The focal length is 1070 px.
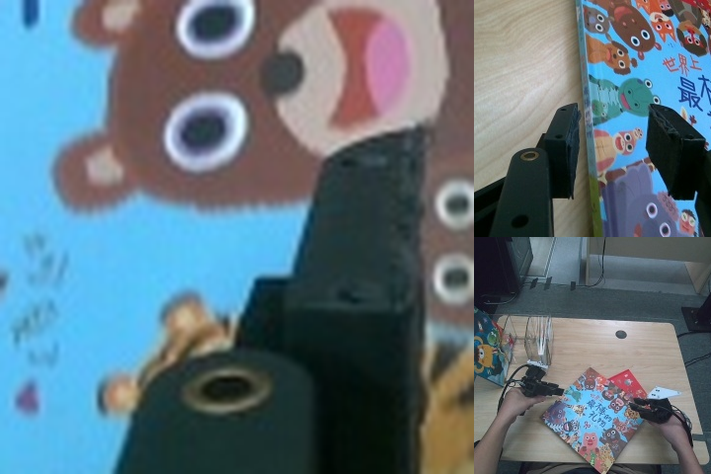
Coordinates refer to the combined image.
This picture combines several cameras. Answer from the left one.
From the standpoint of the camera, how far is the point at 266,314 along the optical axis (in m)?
0.084

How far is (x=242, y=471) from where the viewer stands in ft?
0.208

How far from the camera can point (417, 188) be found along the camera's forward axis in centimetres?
9.1

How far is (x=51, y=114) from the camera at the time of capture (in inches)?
5.95

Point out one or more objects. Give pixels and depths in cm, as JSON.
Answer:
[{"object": "cover", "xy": [222, 56], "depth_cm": 14.8}]

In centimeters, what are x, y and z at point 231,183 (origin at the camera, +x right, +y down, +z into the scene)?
(0.0, -0.7, 13.8)

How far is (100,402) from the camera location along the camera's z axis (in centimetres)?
12.9

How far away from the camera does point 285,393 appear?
0.070m

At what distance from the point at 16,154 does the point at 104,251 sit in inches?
0.84

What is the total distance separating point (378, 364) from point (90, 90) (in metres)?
0.088

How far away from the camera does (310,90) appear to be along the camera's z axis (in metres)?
0.141

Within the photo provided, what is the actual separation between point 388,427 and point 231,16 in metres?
0.089

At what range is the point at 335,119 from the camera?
138 millimetres

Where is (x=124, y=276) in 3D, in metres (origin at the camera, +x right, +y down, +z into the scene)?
(-0.013, 0.005, 0.136)
